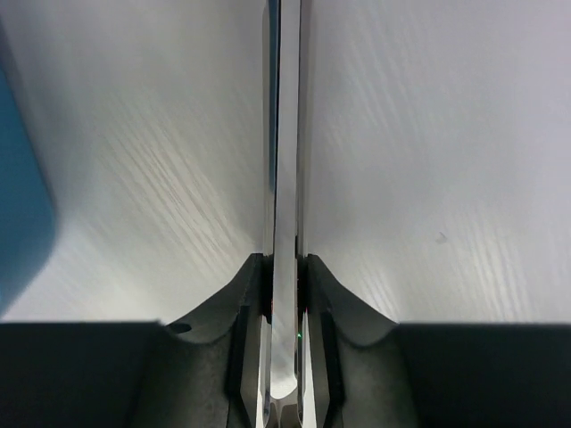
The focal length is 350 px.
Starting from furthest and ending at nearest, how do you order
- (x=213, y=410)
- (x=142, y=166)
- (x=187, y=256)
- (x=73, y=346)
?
(x=187, y=256)
(x=142, y=166)
(x=213, y=410)
(x=73, y=346)

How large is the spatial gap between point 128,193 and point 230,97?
0.189 feet

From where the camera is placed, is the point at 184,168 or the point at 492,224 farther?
the point at 492,224

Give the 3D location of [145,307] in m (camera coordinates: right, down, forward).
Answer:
(-0.070, 0.044, 0.170)

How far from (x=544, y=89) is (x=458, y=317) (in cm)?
11.7

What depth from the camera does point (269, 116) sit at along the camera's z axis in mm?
132

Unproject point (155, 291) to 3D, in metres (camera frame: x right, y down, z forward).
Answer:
(-0.064, 0.035, 0.166)

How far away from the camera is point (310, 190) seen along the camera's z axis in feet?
0.481

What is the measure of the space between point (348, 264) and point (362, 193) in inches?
1.44

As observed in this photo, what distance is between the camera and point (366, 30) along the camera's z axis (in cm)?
12.0

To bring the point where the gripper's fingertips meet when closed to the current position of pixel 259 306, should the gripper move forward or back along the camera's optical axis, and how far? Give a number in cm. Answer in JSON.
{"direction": "back", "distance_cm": 3.2}

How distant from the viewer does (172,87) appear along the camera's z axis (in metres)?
0.124

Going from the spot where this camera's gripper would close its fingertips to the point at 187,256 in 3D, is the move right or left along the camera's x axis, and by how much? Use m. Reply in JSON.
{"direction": "left", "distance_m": 0.044}

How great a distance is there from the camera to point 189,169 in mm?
139

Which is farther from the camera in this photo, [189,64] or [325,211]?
[325,211]

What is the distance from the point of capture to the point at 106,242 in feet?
0.498

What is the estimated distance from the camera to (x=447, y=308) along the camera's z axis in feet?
0.604

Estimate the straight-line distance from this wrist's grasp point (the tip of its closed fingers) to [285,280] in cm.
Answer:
0.9

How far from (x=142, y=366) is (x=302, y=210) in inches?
4.69

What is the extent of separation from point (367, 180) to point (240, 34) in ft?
0.242

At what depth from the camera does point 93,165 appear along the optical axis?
0.135 m

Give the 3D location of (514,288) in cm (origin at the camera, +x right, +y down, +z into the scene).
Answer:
(11.8, 3.7, 18.1)

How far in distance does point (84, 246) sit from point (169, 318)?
53 millimetres

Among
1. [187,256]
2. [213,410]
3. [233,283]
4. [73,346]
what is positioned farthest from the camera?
[187,256]

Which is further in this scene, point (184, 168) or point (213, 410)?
point (184, 168)

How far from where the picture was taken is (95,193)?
141 mm

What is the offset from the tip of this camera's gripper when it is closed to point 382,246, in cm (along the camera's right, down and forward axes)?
(4.5, -0.6, 1.3)
